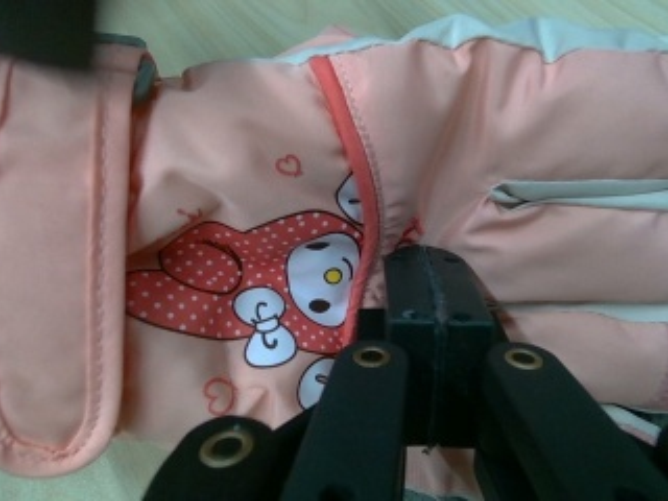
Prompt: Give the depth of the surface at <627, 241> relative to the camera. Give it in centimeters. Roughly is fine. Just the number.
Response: 8

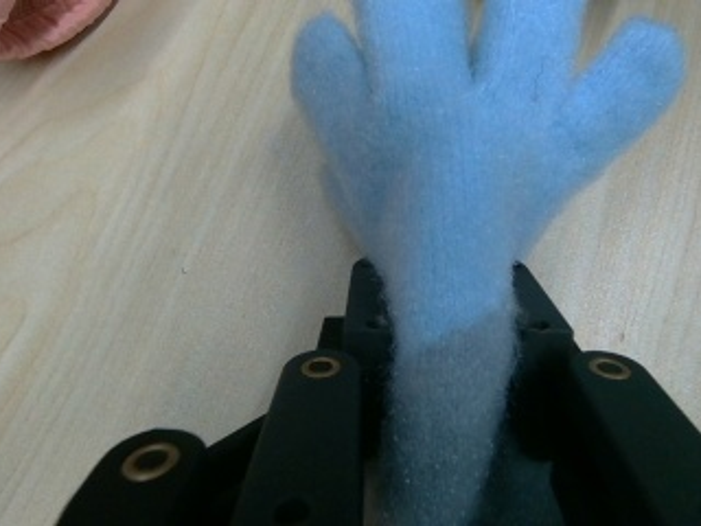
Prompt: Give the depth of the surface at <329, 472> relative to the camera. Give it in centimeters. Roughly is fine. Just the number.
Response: 5

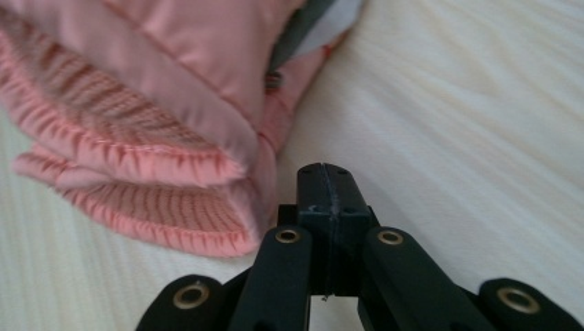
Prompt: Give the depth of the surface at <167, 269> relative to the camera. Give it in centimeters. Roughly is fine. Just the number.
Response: 13

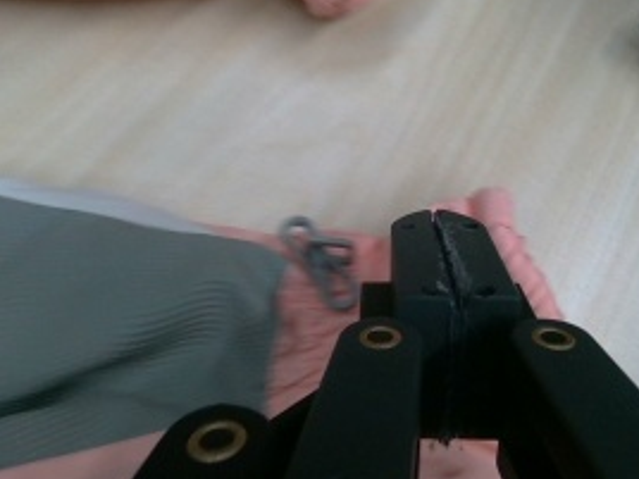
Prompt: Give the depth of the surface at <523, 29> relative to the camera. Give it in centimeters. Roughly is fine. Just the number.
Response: 19

